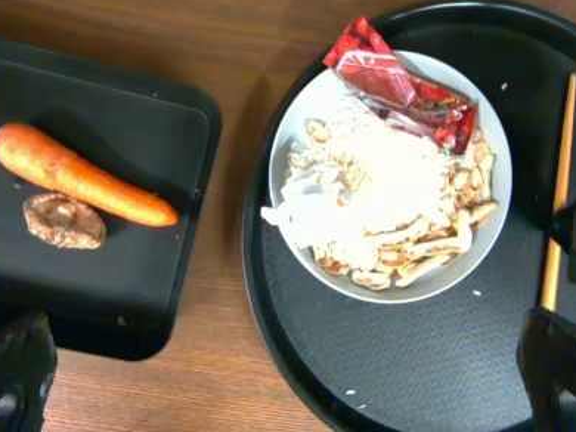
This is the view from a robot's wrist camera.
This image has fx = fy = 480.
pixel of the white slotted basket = can't see any white slotted basket
